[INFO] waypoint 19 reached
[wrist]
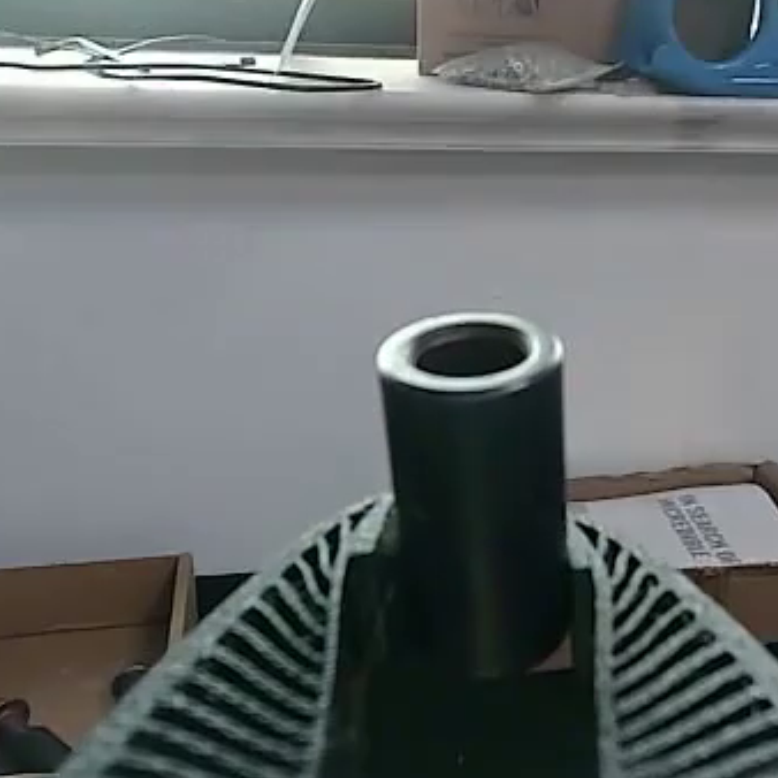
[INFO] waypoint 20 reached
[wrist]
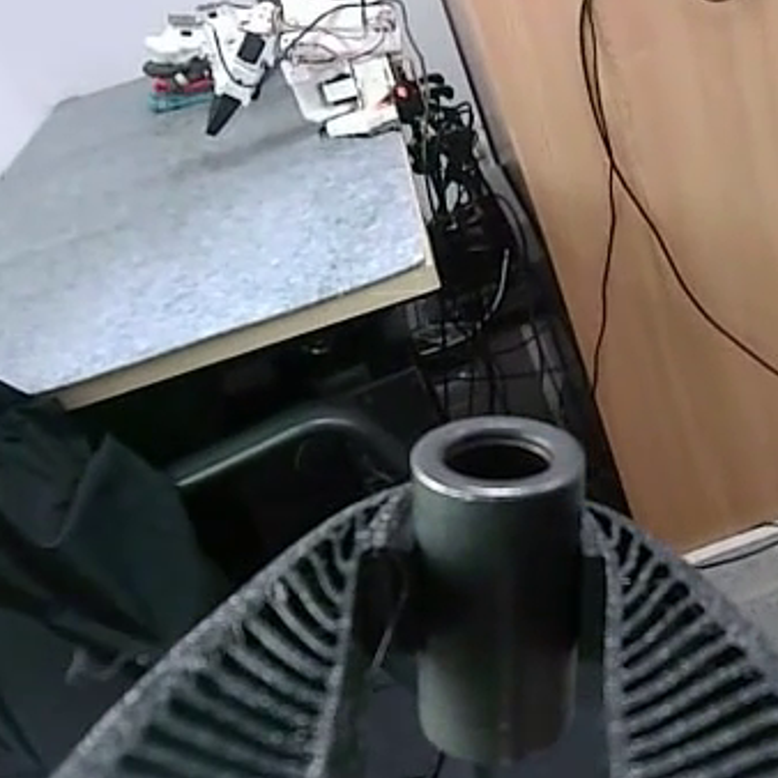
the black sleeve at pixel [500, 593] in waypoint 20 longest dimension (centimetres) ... 4.4
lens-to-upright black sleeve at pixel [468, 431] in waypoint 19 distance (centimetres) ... 11.2
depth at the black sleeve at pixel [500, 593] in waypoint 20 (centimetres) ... 12.2
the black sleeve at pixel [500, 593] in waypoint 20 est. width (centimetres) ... 2.1
